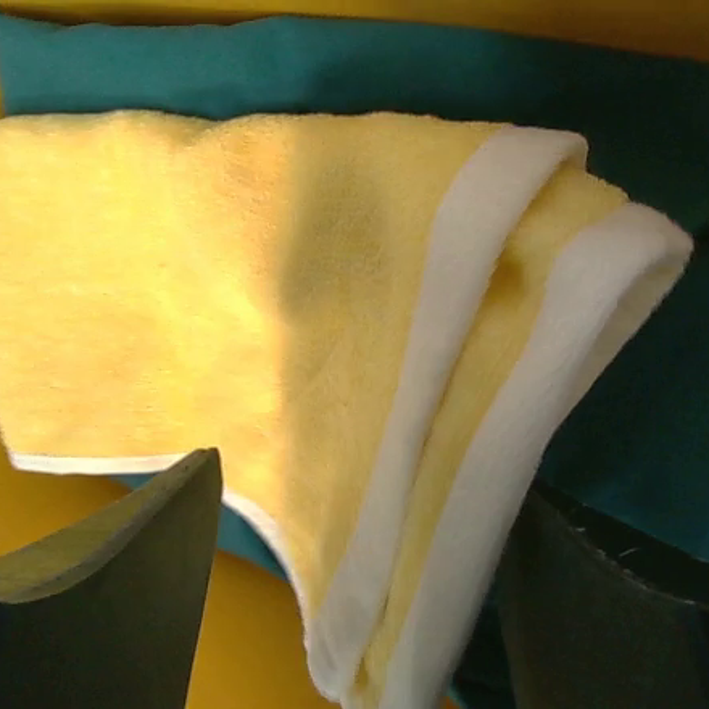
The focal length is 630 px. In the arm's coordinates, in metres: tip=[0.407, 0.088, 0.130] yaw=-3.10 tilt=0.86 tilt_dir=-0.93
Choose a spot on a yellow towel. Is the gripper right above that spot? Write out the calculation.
Yellow towel: at (369, 305)
Spot straight below the gripper: (346, 452)
Offset right in the picture ≈ 0.003 m
Offset up in the picture ≈ 0.034 m
Picture right, in the arm's axes = (cos(yaw), sin(yaw)) = (cos(-3.10), sin(-3.10)) = (-0.999, -0.042)
Picture up, in the arm's axes = (-sin(yaw), cos(yaw)) = (0.042, -0.999)
Move = offset right × picture right + offset up × picture up = 0.003 × (-0.999, -0.042) + 0.034 × (0.042, -0.999) = (-0.002, -0.034) m
Target = tip + move = (0.407, 0.088) + (-0.002, -0.034) = (0.405, 0.054) m
Distance to move = √((-0.002)² + (-0.034)²) = 0.034 m
Lined up (within 0.02 m)? 0.034 ≥ 0.02, so no
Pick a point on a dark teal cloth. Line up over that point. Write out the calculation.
Dark teal cloth: at (666, 443)
Spot straight below the gripper: (346, 452)
Offset right in the picture ≈ 0.064 m
Offset up in the picture ≈ 0.003 m
Picture right, in the arm's axes = (cos(yaw), sin(yaw)) = (cos(-3.10), sin(-3.10)) = (-0.999, -0.042)
Picture up, in the arm's axes = (-sin(yaw), cos(yaw)) = (0.042, -0.999)
Move = offset right × picture right + offset up × picture up = 0.064 × (-0.999, -0.042) + 0.003 × (0.042, -0.999) = (-0.064, -0.006) m
Target = tip + move = (0.407, 0.088) + (-0.064, -0.006) = (0.343, 0.082) m
Distance to move = √((-0.064)² + (-0.006)²) = 0.064 m
Lined up before moving (within 0.02 m)? 0.064 ≥ 0.02, so no
